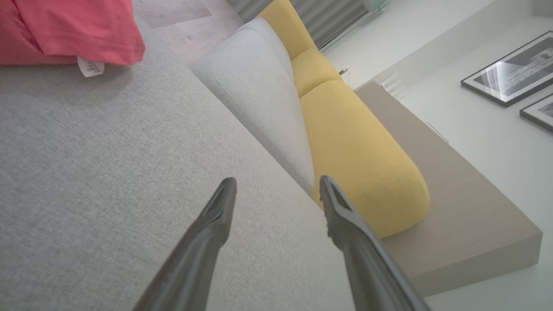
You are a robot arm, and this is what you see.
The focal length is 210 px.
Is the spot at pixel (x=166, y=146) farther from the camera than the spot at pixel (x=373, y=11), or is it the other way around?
the spot at pixel (x=373, y=11)
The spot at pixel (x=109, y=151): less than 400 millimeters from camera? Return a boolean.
true
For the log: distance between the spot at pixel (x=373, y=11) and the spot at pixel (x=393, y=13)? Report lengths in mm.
288 millimeters
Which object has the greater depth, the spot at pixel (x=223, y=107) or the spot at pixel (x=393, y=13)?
the spot at pixel (x=393, y=13)
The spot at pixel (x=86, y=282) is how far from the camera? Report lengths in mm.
127 millimeters
